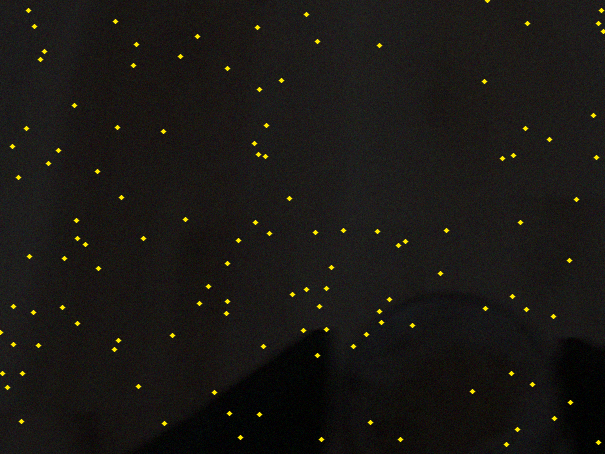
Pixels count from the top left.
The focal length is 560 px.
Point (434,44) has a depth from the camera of 6.9 in.
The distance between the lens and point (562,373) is 3.7 in.
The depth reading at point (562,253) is 5.8 in.
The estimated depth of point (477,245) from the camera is 6.0 in.
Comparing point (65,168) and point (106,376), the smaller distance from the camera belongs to point (106,376).
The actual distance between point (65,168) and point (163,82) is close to 1.5 in.
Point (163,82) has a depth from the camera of 7.1 in.
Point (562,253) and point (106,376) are 5.0 in apart.
